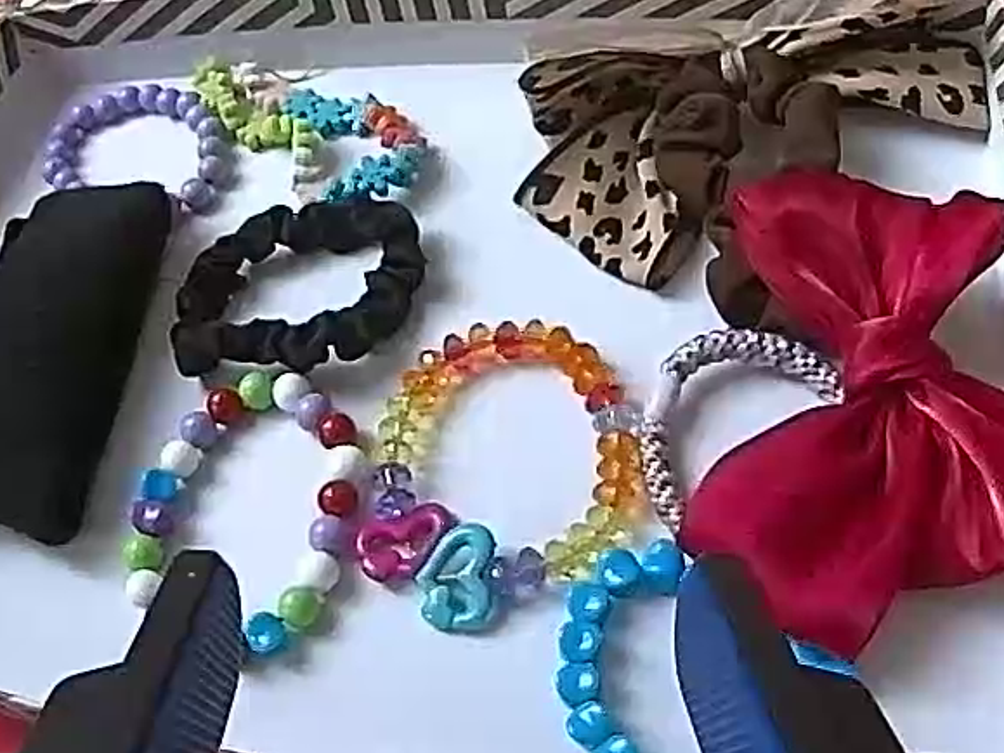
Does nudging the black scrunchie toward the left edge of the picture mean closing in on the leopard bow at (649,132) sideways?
no
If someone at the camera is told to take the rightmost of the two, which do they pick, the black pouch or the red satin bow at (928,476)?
the red satin bow
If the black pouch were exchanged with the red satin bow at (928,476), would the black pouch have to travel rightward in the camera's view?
yes
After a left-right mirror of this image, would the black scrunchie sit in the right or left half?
right
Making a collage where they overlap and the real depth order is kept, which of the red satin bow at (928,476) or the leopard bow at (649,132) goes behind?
the leopard bow
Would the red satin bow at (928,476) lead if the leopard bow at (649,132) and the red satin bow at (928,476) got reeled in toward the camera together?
yes
